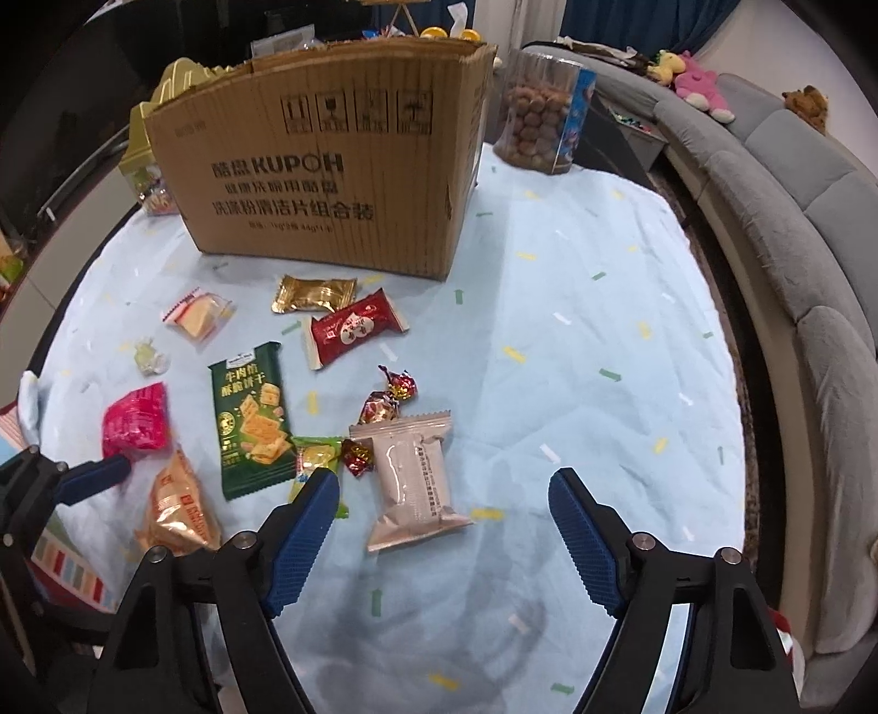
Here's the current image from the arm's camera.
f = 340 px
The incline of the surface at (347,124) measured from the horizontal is 89 deg.
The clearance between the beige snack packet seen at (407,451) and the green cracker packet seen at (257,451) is 3.5 cm.
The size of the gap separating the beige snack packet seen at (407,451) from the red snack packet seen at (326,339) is 5.0 cm.
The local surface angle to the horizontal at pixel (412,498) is 7 deg.
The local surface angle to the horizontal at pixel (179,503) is 9 deg.
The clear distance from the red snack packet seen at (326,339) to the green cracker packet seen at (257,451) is 1.8 cm.
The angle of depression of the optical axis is 59 deg.
